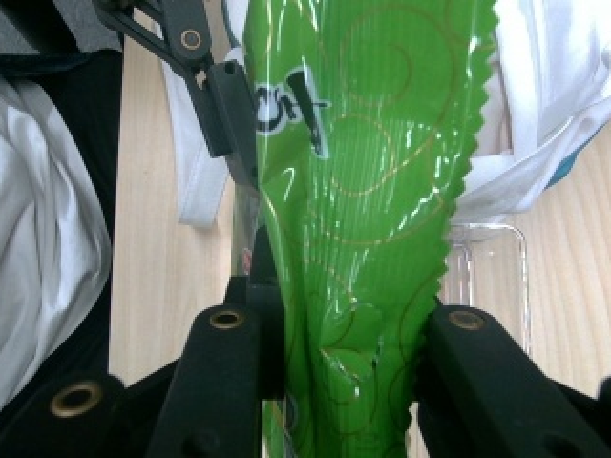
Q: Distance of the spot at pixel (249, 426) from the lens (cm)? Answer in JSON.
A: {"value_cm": 5.0}
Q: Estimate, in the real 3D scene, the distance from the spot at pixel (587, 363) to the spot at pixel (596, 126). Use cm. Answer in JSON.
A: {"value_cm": 16.5}
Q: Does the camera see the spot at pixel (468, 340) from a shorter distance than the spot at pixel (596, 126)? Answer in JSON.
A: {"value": true}
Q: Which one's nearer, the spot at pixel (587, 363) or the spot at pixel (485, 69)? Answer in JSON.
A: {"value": "spot at pixel (485, 69)"}
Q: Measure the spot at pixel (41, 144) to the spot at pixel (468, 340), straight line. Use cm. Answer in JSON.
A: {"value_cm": 39.9}
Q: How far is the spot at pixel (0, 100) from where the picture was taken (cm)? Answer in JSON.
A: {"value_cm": 34.9}
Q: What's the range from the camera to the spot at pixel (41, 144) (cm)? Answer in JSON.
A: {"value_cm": 35.6}
